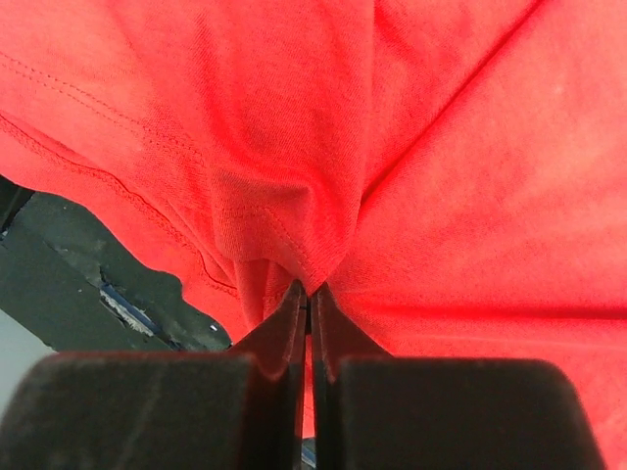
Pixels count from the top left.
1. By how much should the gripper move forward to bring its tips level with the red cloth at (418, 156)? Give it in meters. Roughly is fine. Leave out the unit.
0.02
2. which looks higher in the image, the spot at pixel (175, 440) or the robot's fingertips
the robot's fingertips
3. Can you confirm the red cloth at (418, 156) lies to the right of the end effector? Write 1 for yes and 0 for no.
1
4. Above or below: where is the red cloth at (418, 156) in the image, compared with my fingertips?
above
